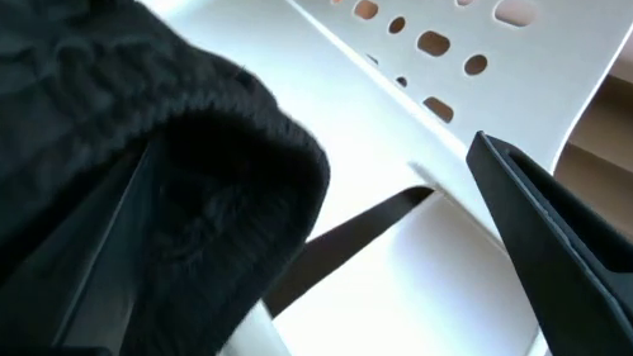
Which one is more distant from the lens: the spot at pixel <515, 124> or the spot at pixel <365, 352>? the spot at pixel <365, 352>
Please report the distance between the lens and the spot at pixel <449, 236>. 61.4 cm
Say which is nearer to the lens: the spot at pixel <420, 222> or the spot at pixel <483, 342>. the spot at pixel <483, 342>
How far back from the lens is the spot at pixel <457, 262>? 58.8 cm
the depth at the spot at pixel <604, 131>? 37.7 cm
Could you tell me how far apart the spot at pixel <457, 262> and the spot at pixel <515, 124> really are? 40.2 cm
